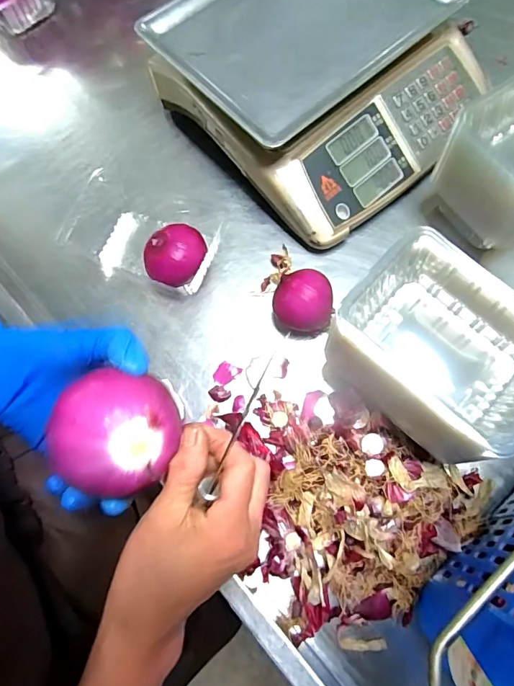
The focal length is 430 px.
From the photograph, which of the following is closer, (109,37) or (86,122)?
(86,122)

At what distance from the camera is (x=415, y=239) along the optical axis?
0.37 metres

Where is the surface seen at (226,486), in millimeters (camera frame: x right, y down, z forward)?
(-17, 87, 255)

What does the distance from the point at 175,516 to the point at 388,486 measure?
0.795ft

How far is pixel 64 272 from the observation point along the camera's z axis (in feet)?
1.87

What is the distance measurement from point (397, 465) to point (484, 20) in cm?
69.3

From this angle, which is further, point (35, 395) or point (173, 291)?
point (173, 291)

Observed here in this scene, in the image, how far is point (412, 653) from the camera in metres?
0.40

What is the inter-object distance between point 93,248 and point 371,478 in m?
0.44

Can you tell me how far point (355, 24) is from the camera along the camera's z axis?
1.754ft

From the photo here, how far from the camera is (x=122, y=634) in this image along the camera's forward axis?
9.52 inches

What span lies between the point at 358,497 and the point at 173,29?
1.897 feet

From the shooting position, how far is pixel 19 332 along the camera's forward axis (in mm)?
291

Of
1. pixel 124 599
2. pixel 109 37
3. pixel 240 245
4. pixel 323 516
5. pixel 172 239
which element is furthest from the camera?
pixel 109 37

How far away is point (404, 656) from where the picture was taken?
40.4cm

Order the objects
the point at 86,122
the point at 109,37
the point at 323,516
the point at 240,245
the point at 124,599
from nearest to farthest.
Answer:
the point at 124,599 < the point at 323,516 < the point at 240,245 < the point at 86,122 < the point at 109,37

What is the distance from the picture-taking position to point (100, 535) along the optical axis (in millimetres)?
315

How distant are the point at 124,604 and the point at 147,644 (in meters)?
0.03

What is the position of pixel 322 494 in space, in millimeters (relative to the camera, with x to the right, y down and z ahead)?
(69, 155, 424)

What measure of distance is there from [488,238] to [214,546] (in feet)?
1.52

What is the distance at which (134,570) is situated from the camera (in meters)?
0.25

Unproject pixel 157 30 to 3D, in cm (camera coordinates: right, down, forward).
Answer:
(-11.5, -37.0, 52.7)
